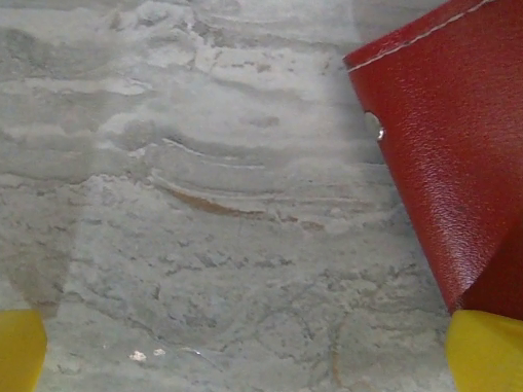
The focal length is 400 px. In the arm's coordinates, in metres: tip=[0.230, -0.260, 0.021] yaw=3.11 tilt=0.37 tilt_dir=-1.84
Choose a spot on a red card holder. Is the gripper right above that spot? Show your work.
Red card holder: pixel (458, 88)
Going straight down, the gripper lands at: (242, 319)
Error right in the picture ≈ 0.042 m
Error up in the picture ≈ 0.054 m
Picture right, in the arm's axes = (cos(yaw), sin(yaw)) = (cos(3.11), sin(3.11)) = (-1.000, 0.032)
Picture up, in the arm's axes = (-sin(yaw), cos(yaw)) = (-0.032, -1.000)
Move = error right · picture right + error up · picture up = 0.042 · (-1.000, 0.032) + 0.054 · (-0.032, -1.000) = (-0.044, -0.053) m
Goal = tip + move = (0.230, -0.260) + (-0.044, -0.053) = (0.186, -0.313) m
Length of the move = √((-0.044)² + (-0.053)²) = 0.069 m
Lined up (within 0.02 m)? 0.069 ≥ 0.02, so no
